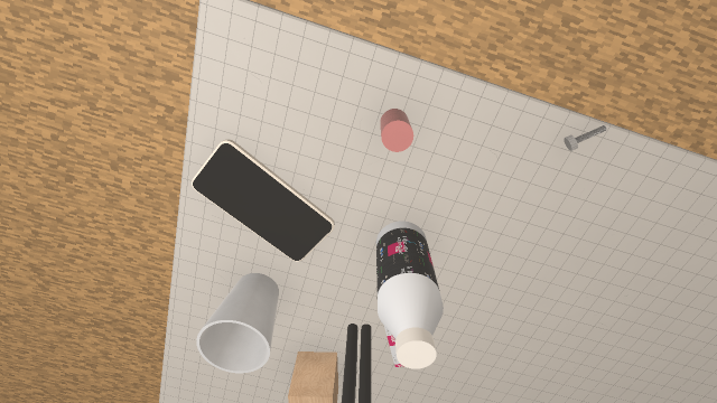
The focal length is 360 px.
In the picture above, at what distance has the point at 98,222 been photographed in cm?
134.0

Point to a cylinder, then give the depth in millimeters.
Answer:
(396, 130), 309 millimeters

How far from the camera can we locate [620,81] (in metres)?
1.069

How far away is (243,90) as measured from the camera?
0.346 m

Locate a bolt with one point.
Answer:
(575, 141)

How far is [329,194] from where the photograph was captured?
0.391 meters

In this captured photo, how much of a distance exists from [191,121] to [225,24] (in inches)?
3.93

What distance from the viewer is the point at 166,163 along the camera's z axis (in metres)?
1.230

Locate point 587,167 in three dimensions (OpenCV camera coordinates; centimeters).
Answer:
(23.2, -3.5, 36.9)

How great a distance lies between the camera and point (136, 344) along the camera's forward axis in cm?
161.2

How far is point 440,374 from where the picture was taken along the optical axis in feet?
1.664

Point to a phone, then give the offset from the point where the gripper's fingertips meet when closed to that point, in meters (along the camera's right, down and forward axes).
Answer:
(262,200), offset (-0.102, -0.051, 0.259)

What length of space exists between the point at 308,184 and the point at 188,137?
129mm

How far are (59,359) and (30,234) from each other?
2.256ft

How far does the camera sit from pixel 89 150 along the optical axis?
3.995 ft

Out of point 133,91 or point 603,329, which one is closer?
point 603,329

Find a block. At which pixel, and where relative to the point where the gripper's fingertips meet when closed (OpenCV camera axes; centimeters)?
[315,378], offset (-5.5, 17.3, 32.9)

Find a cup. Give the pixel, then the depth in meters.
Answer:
[239, 339], 0.416 meters

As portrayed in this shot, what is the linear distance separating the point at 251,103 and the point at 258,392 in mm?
422

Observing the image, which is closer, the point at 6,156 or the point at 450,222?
the point at 450,222

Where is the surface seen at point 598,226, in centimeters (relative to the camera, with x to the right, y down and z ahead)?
(26.3, 2.8, 39.8)

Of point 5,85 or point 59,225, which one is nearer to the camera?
point 5,85

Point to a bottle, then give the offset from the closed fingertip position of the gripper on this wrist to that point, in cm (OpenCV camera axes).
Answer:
(408,292), offset (4.1, 2.5, 17.2)
